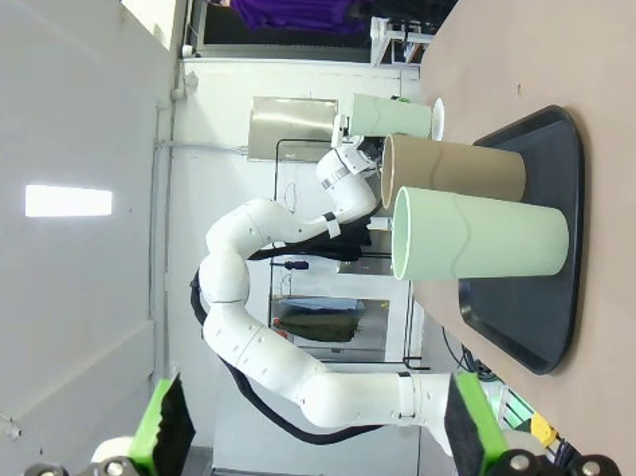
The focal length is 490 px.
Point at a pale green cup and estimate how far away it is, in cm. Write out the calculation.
Pixel: (448, 236)
Edges: (480, 197), (480, 276)
Size in the image = 276 - 197 = 79 px
Actual size ~ 7.1 cm
Distance = focal length * actual size / size in the image = 490 * 7.1 / 79 = 44.0 cm
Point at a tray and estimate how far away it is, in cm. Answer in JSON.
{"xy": [523, 314], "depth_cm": 49.9}
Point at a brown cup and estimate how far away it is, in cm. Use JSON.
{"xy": [475, 170], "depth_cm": 50.8}
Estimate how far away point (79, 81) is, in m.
2.760
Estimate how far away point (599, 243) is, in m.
0.360
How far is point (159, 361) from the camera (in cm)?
429.8
